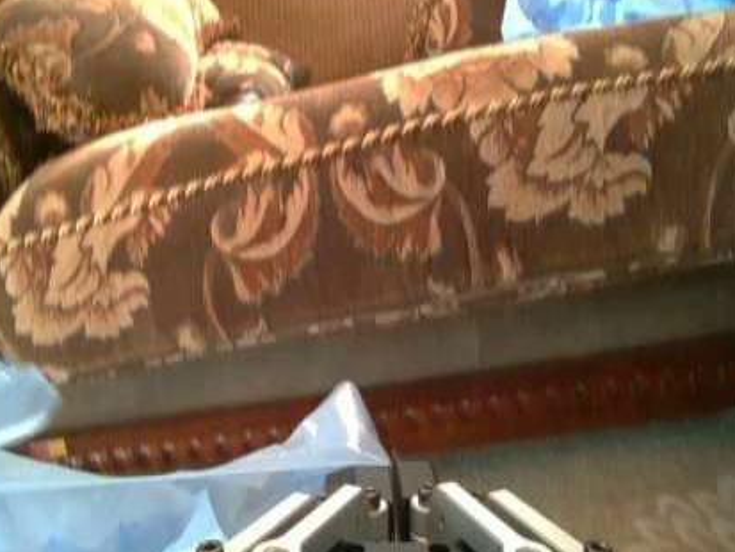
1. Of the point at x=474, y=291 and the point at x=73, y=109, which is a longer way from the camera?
point at x=73, y=109
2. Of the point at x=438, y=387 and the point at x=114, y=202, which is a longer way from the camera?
point at x=438, y=387
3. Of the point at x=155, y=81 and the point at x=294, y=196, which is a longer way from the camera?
point at x=155, y=81
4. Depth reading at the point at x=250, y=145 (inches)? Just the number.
27.6
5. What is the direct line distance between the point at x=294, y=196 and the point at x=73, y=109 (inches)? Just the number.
14.3
